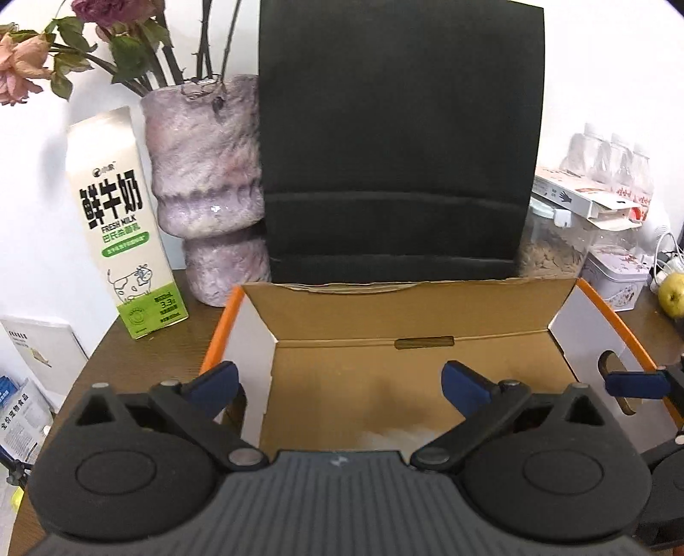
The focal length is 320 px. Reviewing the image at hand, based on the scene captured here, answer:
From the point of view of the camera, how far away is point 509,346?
0.279 m

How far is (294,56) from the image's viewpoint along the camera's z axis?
209mm

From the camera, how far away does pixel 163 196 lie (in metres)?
0.255

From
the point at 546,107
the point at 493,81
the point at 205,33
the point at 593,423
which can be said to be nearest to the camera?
the point at 593,423

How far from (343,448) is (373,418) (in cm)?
3.5

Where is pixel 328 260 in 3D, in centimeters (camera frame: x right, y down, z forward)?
(-1.2, -2.4, 30.7)

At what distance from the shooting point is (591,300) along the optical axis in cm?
23.4

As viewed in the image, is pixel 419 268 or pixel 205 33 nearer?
pixel 205 33

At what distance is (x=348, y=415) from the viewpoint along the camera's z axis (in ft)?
0.751

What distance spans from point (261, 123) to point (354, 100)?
8.0 cm

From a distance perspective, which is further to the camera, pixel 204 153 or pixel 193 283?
pixel 193 283

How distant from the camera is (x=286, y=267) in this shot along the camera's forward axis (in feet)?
1.019

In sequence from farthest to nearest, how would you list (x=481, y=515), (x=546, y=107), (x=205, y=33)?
1. (x=546, y=107)
2. (x=205, y=33)
3. (x=481, y=515)

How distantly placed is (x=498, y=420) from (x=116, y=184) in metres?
0.307

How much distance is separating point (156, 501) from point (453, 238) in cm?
30.1

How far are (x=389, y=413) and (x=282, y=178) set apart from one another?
0.704ft

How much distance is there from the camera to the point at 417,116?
23.4 cm

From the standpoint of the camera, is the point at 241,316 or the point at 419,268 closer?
the point at 241,316

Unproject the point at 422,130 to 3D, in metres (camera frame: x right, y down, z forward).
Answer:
(0.068, -0.130, 0.240)

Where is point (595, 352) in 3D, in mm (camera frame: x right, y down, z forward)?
(233, 62, 219)

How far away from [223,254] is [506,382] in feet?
0.932

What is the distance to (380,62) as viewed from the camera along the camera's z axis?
21.1 cm

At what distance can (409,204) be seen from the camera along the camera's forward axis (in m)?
0.277
